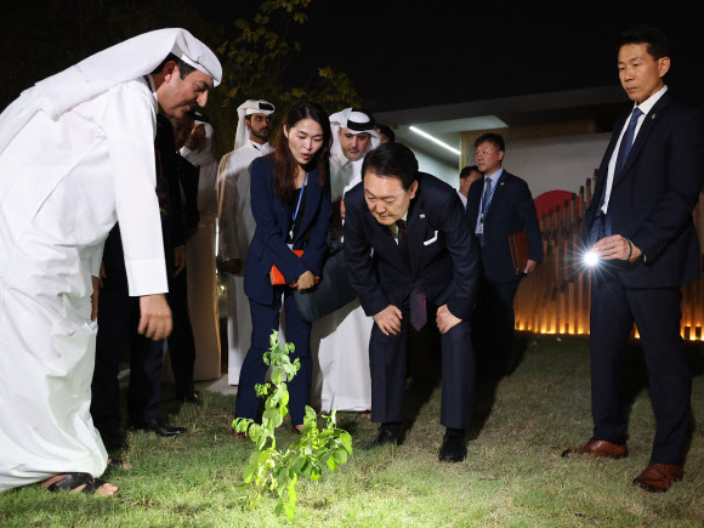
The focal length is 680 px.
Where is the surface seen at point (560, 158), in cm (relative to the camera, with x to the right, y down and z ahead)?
(328, -166, 1065)

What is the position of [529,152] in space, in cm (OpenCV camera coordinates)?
(287, -180, 1091)

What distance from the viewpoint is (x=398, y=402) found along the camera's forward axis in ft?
12.8

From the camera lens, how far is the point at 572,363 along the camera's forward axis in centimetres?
697

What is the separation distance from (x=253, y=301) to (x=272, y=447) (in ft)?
4.60

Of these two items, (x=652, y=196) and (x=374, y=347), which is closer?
(x=652, y=196)

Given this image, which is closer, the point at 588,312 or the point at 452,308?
the point at 452,308

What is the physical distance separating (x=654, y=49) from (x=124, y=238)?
2618 mm

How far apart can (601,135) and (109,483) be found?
9.47 metres

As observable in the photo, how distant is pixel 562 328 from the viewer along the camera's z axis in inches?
390

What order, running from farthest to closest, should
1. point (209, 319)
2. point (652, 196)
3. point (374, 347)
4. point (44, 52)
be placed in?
point (44, 52), point (209, 319), point (374, 347), point (652, 196)

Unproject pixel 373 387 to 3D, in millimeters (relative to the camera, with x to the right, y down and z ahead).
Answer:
(124, 720, 3939)

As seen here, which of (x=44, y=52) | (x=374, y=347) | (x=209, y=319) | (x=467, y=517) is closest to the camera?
(x=467, y=517)

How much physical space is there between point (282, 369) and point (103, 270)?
4.38 ft

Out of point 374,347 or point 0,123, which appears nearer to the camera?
point 0,123

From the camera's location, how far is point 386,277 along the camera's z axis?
395 cm

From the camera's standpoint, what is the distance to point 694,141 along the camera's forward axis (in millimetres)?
3196

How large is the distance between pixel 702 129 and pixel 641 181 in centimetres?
36

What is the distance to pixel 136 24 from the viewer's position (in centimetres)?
1104

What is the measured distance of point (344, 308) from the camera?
4.92m

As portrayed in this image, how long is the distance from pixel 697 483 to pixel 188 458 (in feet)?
8.22

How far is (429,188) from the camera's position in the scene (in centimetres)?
367

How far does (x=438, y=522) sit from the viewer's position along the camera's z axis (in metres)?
2.71
